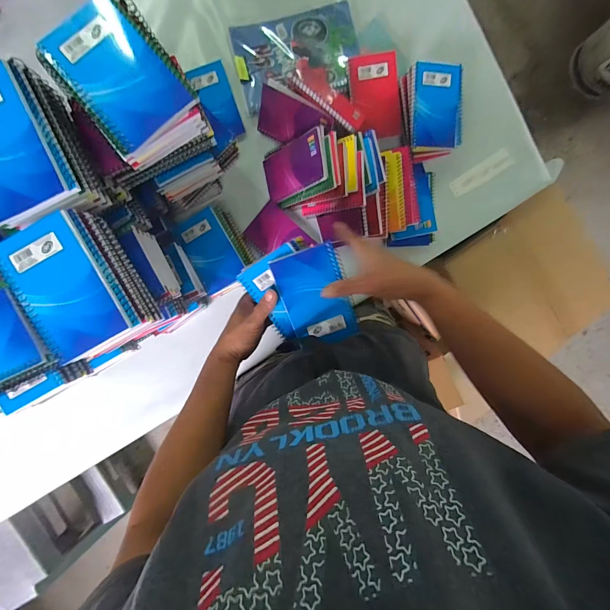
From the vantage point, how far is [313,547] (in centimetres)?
18.6

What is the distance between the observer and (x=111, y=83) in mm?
302

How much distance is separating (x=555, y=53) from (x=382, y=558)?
6.791 ft

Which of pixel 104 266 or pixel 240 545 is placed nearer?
pixel 240 545

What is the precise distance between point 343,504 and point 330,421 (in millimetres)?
68

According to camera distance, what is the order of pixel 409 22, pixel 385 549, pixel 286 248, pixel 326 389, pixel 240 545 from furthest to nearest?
pixel 409 22
pixel 286 248
pixel 326 389
pixel 240 545
pixel 385 549

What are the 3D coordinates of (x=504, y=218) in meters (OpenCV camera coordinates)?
(0.398, -0.172, 0.623)

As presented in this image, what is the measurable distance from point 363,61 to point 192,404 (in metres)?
0.60

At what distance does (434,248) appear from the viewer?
0.62 meters

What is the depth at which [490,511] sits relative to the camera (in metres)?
0.18

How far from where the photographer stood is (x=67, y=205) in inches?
12.03

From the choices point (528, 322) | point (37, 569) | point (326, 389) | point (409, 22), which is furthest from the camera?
point (37, 569)

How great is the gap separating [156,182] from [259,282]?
18.9 cm

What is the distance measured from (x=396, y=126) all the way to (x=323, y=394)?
0.50 metres

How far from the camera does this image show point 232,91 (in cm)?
55.8

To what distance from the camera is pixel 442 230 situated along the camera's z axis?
2.013 ft

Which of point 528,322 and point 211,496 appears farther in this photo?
point 528,322

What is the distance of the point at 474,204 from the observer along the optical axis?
59.7 cm

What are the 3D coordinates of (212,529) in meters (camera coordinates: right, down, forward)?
(-0.061, 0.149, 0.207)

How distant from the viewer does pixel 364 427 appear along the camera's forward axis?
0.777ft

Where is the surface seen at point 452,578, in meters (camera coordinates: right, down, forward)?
(0.069, 0.128, 0.146)

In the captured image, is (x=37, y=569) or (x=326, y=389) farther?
(x=37, y=569)

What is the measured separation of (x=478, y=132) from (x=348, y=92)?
25.6 centimetres
